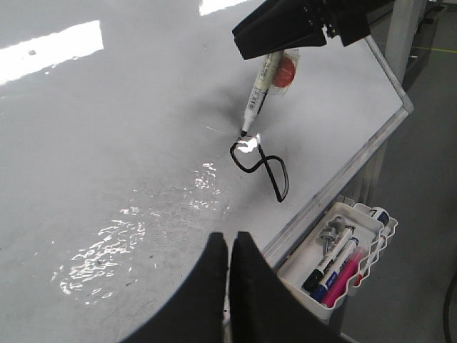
By how much, and which way, is the marker at [313, 280] off to the side of the gripper? Use metres. Reply in plain English. Maybe 0.123 metres right.
